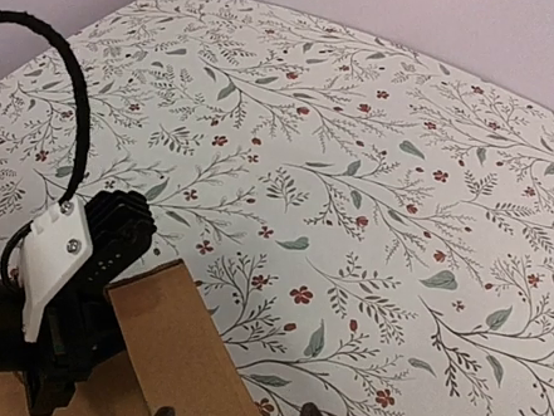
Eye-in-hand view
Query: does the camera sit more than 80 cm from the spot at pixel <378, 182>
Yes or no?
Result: no
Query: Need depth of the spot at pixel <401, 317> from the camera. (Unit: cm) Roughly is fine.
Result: 33 cm
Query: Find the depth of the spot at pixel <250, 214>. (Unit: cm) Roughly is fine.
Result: 39 cm
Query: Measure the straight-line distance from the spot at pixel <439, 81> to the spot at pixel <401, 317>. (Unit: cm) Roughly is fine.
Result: 35 cm
